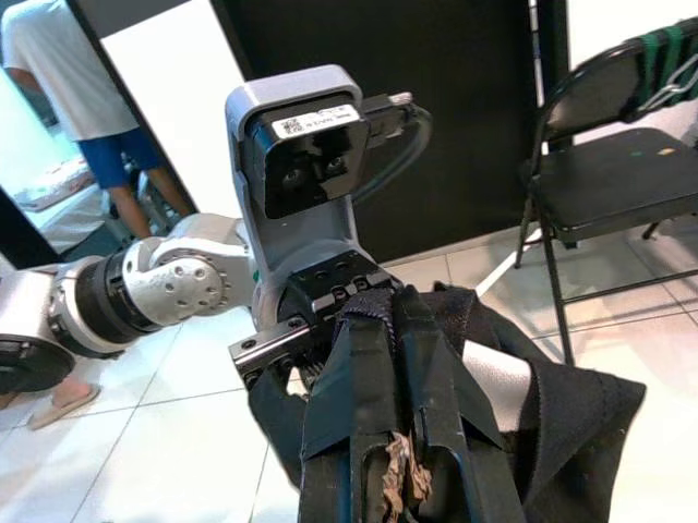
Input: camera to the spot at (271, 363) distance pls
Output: 16.3 centimeters
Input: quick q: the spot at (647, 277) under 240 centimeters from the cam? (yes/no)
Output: yes
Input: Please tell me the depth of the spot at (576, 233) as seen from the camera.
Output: 87.4 centimeters
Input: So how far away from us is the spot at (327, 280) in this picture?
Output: 18.1 centimeters
